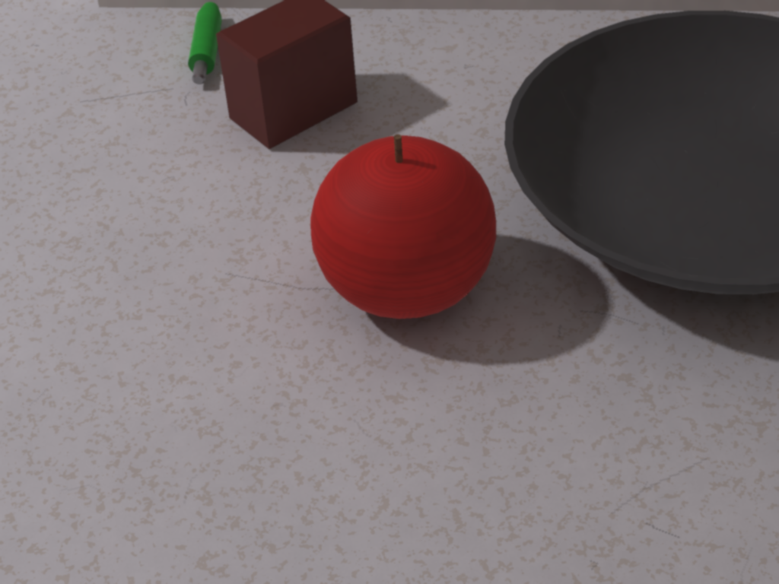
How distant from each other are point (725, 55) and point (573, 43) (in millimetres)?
62

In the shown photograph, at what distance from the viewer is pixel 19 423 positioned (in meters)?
0.516

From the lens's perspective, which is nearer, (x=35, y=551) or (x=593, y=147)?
(x=35, y=551)

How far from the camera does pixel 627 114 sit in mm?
602

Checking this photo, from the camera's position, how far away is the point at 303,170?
0.602 m

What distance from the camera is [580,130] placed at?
0.591 m

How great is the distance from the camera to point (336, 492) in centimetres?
48.7

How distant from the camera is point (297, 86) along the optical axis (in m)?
0.603

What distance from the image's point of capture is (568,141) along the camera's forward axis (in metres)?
0.586

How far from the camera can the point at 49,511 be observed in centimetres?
48.8

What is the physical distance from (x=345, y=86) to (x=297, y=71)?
0.094 ft

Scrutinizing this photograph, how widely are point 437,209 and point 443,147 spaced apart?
1.16 inches

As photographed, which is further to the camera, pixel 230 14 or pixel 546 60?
pixel 230 14

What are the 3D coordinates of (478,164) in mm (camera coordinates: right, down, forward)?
(34, -49, 599)

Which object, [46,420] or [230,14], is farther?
[230,14]

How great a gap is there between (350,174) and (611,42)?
146mm

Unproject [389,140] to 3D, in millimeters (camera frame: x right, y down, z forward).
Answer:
(0, -51, 523)
